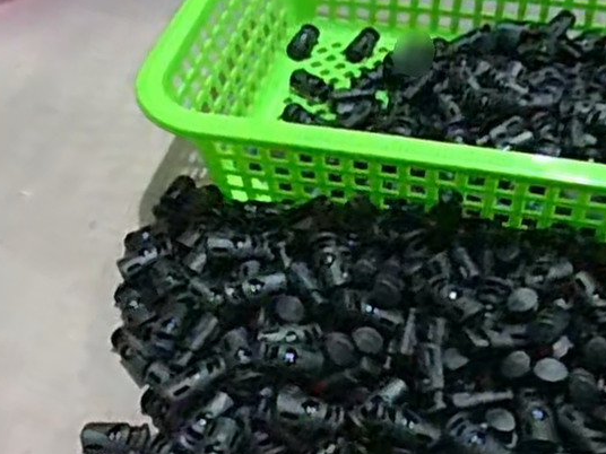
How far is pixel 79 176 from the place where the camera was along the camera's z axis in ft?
1.548

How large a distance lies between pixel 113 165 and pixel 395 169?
0.575 ft

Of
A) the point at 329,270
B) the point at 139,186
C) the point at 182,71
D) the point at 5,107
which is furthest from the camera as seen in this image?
the point at 5,107

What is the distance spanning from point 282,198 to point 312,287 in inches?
3.13

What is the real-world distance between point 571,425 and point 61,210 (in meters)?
0.285

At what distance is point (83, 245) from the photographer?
43.4 cm

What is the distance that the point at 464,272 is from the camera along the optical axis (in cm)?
35.8

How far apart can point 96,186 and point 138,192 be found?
2.5cm

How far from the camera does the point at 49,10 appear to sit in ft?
1.937

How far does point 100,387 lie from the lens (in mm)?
372

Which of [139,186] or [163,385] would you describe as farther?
[139,186]

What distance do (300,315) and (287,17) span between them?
254mm

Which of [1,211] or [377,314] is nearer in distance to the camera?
[377,314]

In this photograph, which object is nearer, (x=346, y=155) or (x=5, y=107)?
(x=346, y=155)

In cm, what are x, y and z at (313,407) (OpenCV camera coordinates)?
(0.4, 7.0, 32.1)

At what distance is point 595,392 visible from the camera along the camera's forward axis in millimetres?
318

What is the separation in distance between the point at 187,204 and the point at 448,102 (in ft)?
0.490

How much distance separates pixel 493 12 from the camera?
51.5 cm

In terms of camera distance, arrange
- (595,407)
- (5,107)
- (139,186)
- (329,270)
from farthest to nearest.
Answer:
(5,107)
(139,186)
(329,270)
(595,407)

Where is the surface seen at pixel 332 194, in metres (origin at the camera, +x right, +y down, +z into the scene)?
(0.015, -0.016, 0.404)

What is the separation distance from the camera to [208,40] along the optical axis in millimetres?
444

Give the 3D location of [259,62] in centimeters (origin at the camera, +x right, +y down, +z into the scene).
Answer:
(-2.6, -9.8, 50.3)

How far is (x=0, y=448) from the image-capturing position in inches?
13.90
